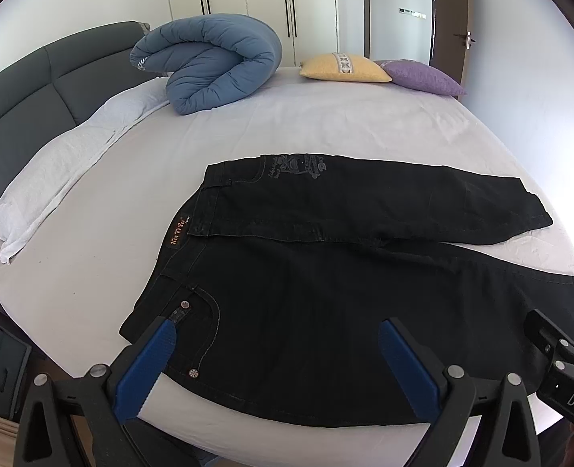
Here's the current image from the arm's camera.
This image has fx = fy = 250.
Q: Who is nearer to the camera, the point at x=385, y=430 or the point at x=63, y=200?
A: point at x=385, y=430
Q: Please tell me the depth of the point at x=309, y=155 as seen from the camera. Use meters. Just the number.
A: 0.444
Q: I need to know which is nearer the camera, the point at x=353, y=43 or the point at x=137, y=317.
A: point at x=137, y=317
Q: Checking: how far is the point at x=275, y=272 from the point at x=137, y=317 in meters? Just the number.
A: 0.176
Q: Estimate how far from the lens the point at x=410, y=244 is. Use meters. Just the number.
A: 0.299
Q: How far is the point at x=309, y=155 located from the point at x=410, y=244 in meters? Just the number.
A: 0.245
